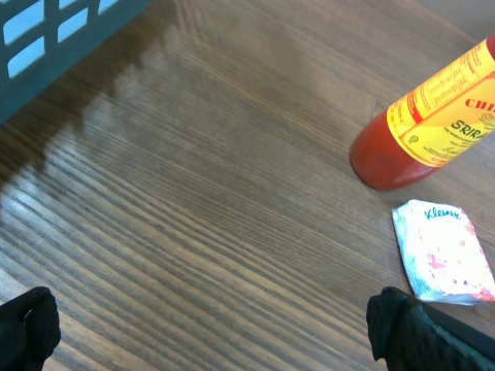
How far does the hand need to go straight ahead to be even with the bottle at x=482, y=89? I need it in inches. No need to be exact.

Close to 5in.

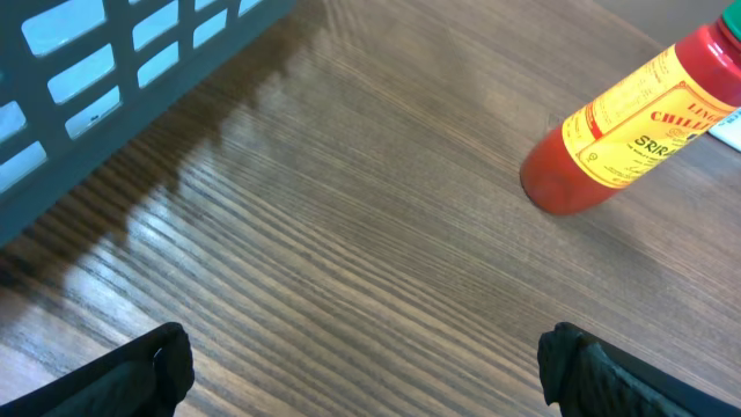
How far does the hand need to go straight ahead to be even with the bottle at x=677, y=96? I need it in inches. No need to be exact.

Close to 5in.

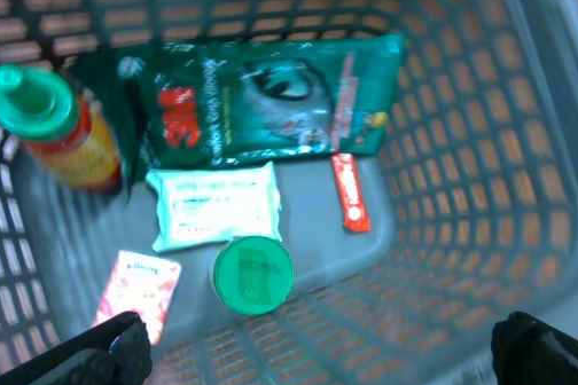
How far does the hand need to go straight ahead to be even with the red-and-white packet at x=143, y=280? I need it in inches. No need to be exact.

Close to 8in.

